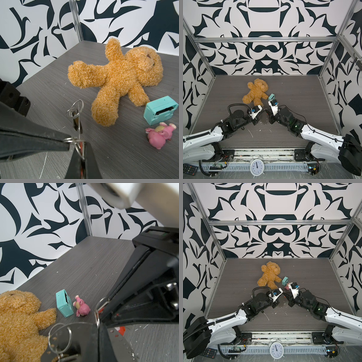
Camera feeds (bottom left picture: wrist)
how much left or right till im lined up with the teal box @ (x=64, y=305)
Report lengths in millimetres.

left 94 mm

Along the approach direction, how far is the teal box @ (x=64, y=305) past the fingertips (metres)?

0.166 m

